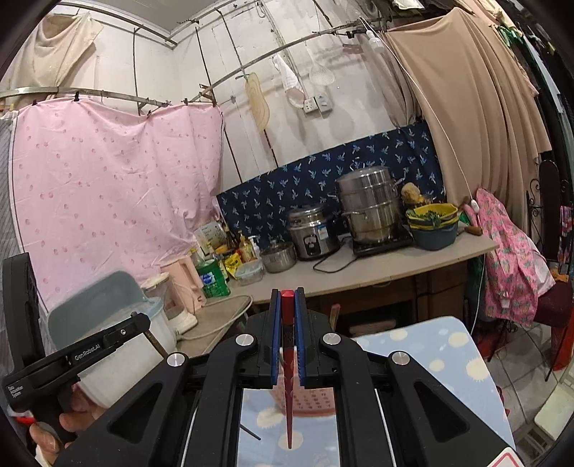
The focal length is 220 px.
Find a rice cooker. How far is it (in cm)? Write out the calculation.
Position in the image: (312, 232)
Endpoints: (302, 207), (320, 257)
Size in the image = sqrt((320 - 302)^2 + (257 - 207)^2) = 53 px
Physical size: about 26.2 cm
Depth = focal length * physical size / size in the image = 220 * 26.2 / 53 = 108.8 cm
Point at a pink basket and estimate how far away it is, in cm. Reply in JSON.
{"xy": [312, 399], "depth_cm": 33.4}
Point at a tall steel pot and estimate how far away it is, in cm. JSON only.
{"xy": [370, 205], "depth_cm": 88.6}
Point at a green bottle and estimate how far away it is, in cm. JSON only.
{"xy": [213, 278], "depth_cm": 99.1}
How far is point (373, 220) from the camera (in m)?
0.91
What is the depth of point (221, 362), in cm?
6.3
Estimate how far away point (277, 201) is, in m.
1.39
